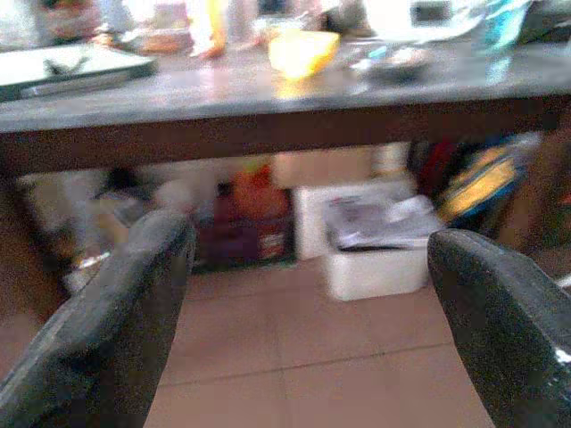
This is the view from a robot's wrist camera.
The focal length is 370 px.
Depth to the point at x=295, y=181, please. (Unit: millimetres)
It's about 1124 millimetres away.

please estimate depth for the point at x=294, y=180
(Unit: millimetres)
The camera is 1121 millimetres from the point at x=294, y=180.

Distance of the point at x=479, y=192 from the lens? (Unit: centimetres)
I'd say 100.9 centimetres.

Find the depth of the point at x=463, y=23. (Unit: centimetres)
I'd estimate 87.7 centimetres.

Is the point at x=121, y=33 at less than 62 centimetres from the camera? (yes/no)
no

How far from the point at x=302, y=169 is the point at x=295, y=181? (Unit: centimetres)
~4.5 centimetres

